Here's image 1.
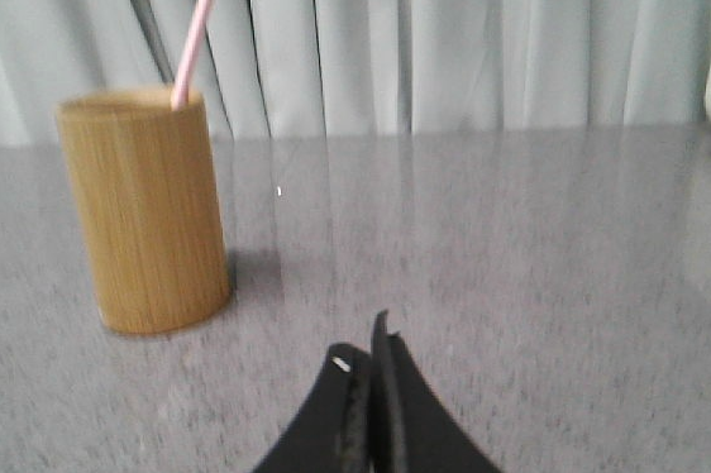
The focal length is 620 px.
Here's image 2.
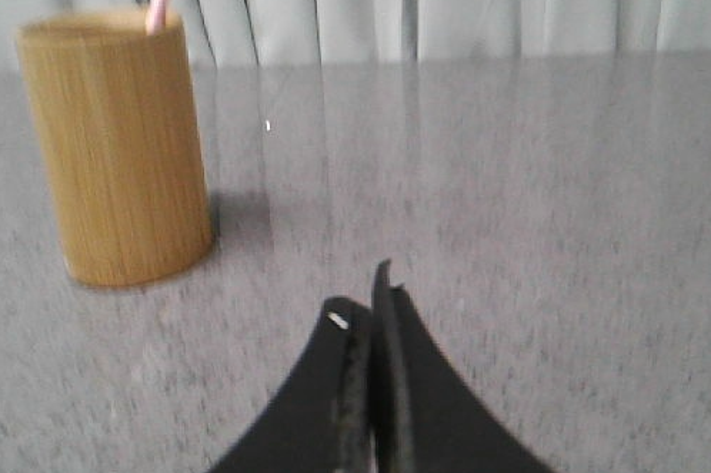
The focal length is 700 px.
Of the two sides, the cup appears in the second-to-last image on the left.
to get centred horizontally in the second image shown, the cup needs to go right.
